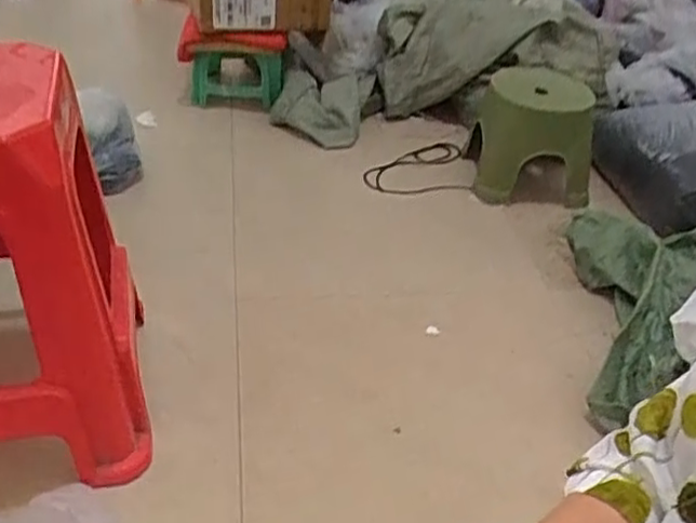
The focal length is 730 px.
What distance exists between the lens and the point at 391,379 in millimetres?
1241

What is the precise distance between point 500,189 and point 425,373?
2.205 feet

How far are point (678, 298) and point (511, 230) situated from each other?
0.406 m

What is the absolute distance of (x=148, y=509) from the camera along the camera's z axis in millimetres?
899

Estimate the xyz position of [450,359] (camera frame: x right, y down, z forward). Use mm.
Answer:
(180, 173, 1289)

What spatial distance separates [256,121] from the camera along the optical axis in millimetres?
1946

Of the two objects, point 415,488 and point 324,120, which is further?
point 324,120

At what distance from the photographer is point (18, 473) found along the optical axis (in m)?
0.930

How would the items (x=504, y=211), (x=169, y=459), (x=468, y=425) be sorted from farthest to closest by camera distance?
1. (x=504, y=211)
2. (x=468, y=425)
3. (x=169, y=459)

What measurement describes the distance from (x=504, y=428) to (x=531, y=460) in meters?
0.069

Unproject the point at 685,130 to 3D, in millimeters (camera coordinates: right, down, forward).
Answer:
(775, -301, 1676)

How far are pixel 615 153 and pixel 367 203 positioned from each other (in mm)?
601

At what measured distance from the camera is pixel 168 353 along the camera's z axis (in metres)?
1.224

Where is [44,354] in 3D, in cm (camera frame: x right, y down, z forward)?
(-37.2, 11.5, 89.7)

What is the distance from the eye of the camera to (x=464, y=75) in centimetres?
200.9

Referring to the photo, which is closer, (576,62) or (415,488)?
(415,488)

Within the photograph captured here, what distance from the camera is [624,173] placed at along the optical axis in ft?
5.540

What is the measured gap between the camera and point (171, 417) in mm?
1062

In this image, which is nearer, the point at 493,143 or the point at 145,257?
the point at 145,257

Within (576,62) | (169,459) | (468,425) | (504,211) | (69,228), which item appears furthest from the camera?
(576,62)

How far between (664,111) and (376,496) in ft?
4.124

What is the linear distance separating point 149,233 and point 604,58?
1.335 metres

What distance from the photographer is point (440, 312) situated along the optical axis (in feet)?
4.576
